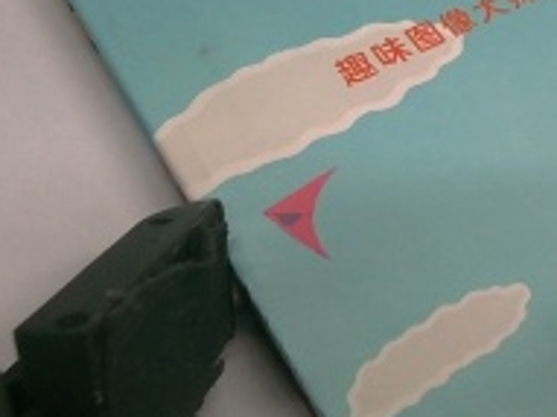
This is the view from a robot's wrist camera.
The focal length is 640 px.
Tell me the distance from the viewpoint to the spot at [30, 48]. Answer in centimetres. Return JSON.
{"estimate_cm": 16.9}
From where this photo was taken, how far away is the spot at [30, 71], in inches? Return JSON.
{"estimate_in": 6.5}
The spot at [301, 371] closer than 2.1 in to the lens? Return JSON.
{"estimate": false}
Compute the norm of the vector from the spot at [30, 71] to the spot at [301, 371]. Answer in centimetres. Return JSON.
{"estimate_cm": 10.9}
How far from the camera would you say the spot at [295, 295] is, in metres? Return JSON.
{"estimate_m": 0.103}
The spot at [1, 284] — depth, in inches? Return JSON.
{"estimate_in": 5.7}
